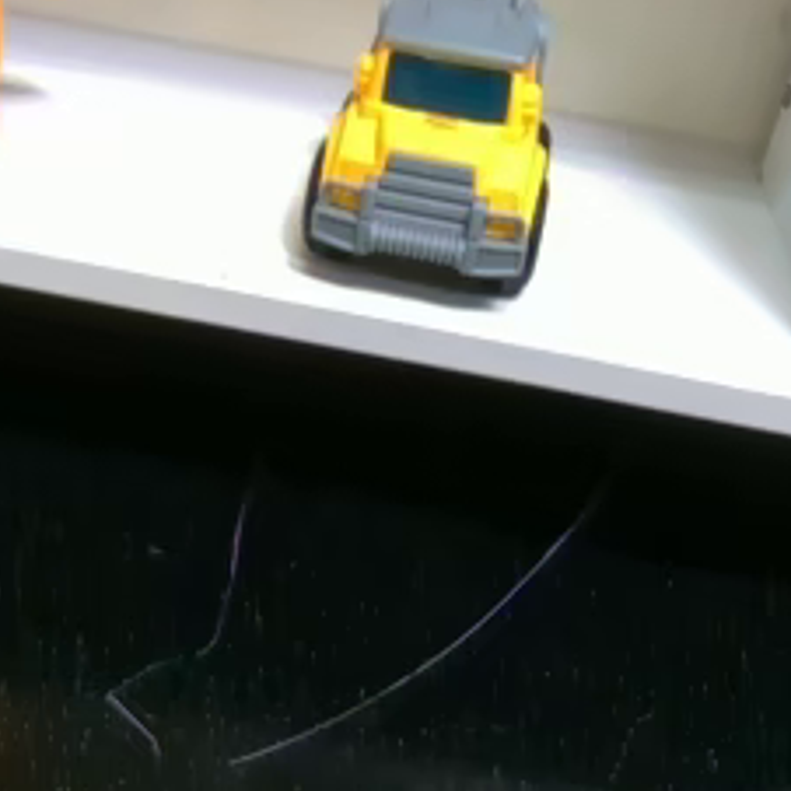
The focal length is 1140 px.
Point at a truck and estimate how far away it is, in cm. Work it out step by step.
Location: (439, 131)
Opposite edges: (349, 97), (546, 144)
Span in the image = √((546 - 349)² + (144 - 97)²) = 203 px
True span ≈ 5.2 cm
Distance from the camera = focal length × true span / span in the image = 1140 × 5.2 / 203 = 29.2 cm
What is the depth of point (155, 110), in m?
0.392
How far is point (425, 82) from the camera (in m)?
0.289
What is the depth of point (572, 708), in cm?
31.9
